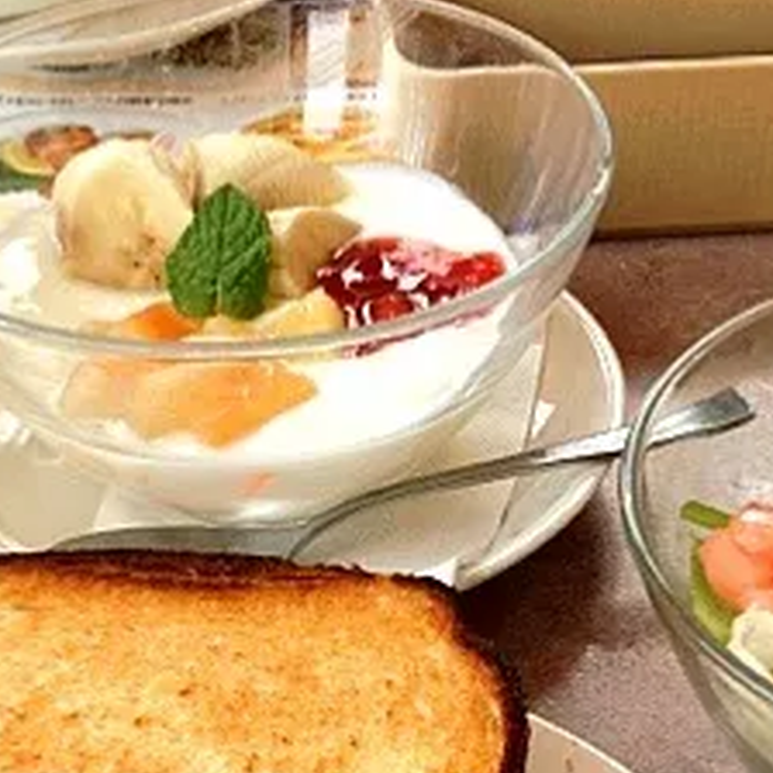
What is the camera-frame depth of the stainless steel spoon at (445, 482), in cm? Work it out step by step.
Opposite edges: (62, 552), (747, 399)
Physical size parallel to the image plane ≈ 13.4 cm
Apparent size = sqrt((747 - 62)^2 + (552 - 399)^2) = 702 px
Focal length ≈ 2000 px
Distance from the camera = focal length * physical size / apparent size = 2000 * 13.4 / 702 = 38.2 cm
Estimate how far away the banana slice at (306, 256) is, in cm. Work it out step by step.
Opposite edges: (301, 207), (301, 297)
Physical size parallel to the image plane ≈ 1.9 cm
Apparent size = 297 - 207 = 90 px
Distance from the camera = focal length * physical size / apparent size = 2000 * 1.9 / 90 = 42.2 cm
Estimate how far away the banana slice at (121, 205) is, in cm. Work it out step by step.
Opposite edges: (123, 138), (123, 291)
Physical size parallel to the image plane ≈ 3.2 cm
Apparent size = 291 - 138 = 153 px
Distance from the camera = focal length * physical size / apparent size = 2000 * 3.2 / 153 = 41.8 cm
